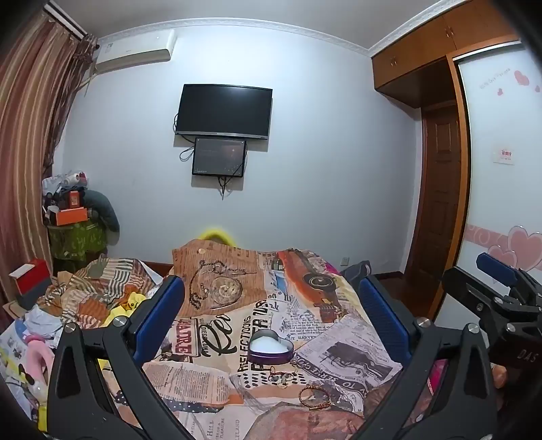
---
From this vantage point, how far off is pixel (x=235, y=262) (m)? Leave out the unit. 0.88
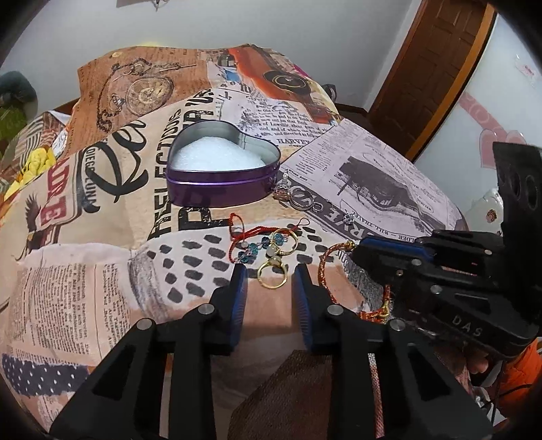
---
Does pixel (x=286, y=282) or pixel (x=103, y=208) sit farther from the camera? pixel (x=103, y=208)
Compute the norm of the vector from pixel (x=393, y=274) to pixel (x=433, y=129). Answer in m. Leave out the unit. 1.20
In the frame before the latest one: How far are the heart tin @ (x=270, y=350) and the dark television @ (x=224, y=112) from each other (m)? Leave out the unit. 1.54
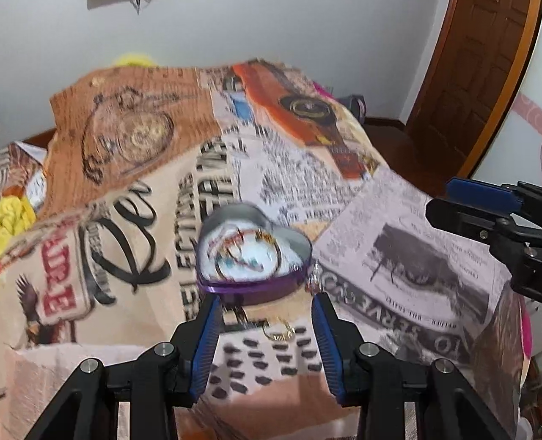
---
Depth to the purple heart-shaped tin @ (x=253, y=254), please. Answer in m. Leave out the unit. 0.22
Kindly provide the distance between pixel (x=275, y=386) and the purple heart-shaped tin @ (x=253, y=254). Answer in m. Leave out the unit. 0.11
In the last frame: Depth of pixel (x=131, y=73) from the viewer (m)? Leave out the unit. 0.54
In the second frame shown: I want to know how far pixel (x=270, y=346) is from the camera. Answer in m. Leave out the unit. 0.09
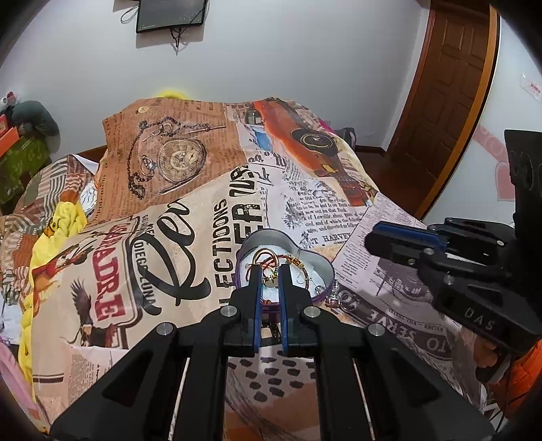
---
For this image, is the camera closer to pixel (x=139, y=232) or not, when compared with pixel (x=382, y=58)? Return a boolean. True
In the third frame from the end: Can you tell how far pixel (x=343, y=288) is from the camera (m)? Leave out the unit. 0.12
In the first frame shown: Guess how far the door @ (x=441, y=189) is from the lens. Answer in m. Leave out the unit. 1.56
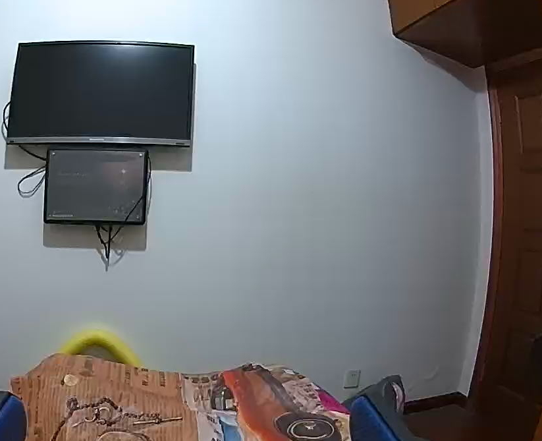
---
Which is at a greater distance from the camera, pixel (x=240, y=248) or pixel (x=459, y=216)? pixel (x=459, y=216)
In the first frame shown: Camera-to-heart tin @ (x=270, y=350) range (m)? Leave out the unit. 0.38
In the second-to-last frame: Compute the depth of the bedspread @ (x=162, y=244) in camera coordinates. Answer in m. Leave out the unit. 0.24
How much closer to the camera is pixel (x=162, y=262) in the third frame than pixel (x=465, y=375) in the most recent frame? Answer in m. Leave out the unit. 1.93
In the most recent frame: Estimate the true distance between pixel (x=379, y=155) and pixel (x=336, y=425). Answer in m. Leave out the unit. 1.38
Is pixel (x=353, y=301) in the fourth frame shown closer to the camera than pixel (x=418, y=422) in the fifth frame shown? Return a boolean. True
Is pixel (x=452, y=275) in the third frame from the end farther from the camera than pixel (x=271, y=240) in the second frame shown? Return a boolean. True
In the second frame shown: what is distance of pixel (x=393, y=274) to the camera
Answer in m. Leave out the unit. 0.11
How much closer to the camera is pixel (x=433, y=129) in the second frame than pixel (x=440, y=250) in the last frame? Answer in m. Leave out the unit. 1.25
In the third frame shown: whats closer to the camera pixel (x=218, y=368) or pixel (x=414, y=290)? pixel (x=218, y=368)
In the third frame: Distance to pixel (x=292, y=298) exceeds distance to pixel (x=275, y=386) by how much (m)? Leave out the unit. 0.07
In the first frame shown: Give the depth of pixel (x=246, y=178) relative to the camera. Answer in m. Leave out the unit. 1.61
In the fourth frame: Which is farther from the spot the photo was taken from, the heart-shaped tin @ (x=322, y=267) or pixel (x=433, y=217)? pixel (x=433, y=217)
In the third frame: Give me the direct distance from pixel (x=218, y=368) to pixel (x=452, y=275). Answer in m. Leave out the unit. 0.26
